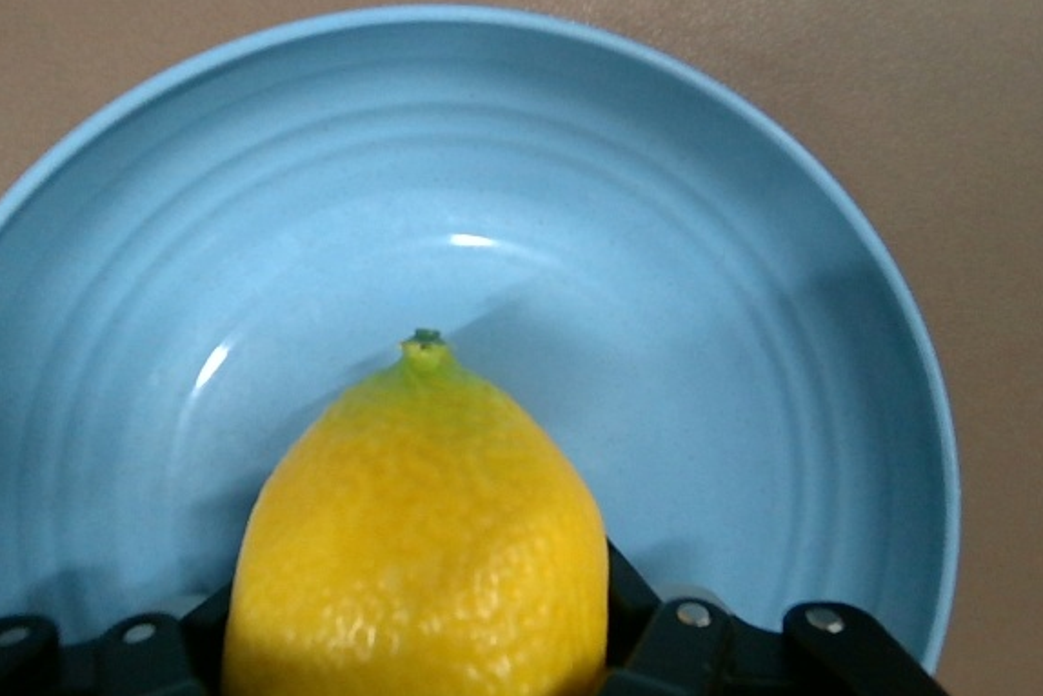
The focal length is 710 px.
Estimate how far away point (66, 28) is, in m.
0.13
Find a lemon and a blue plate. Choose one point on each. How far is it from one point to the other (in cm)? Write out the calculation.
Lemon: pixel (424, 562), depth ≈ 9.0 cm
Blue plate: pixel (520, 184), depth ≈ 14.2 cm
Gap in the image plane ≈ 5.7 cm
Depth gap = 14.2 − 9.0 = 5.2 cm
Distance = √(gap in the image plane² + depth gap²) = √(5.7² + 5.2²) = 7.7 cm
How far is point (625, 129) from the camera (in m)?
0.14
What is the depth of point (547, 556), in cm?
9.7
